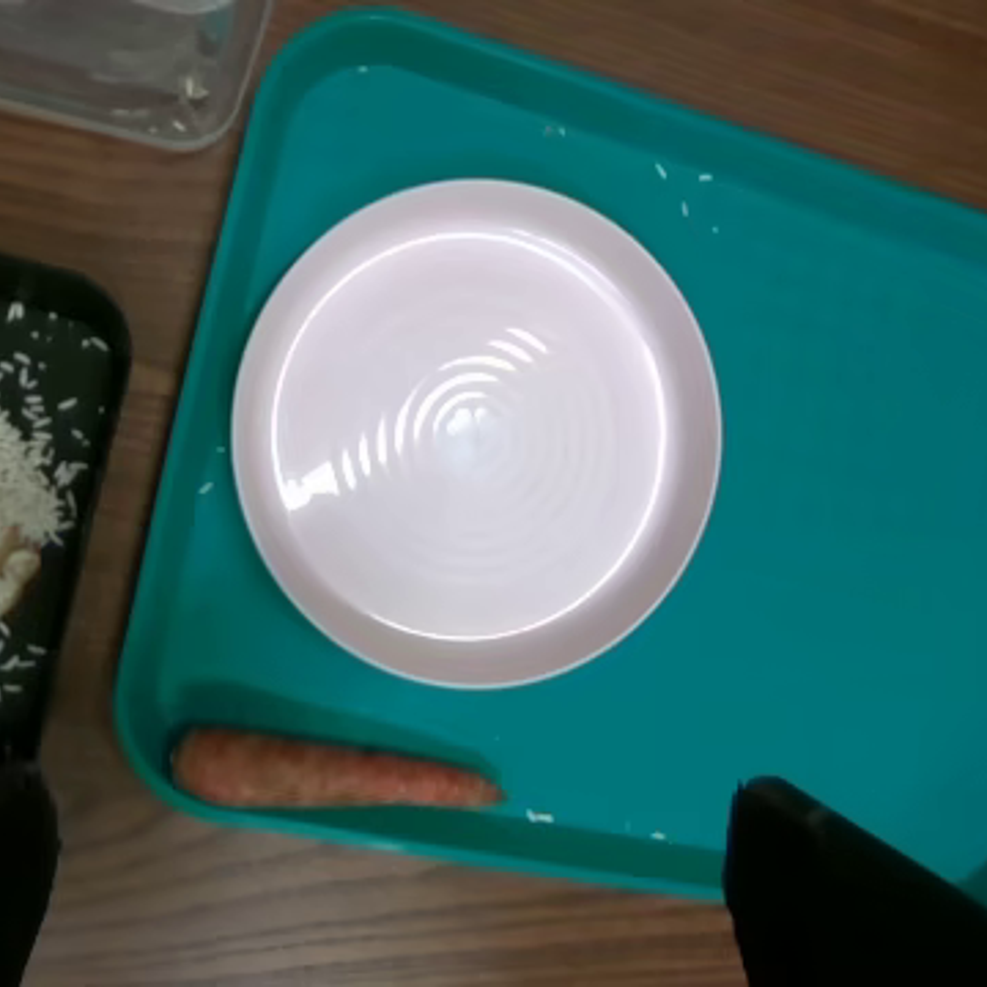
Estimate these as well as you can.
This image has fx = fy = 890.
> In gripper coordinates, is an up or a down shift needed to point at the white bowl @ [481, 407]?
To aim directly at the white bowl @ [481, 407], the end effector must shift, in its own frame, down.
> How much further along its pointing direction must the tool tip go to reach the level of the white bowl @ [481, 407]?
In the gripper's forward direction, the gap from the tips to the white bowl measures 25.5 centimeters.
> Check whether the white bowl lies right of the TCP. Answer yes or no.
Yes
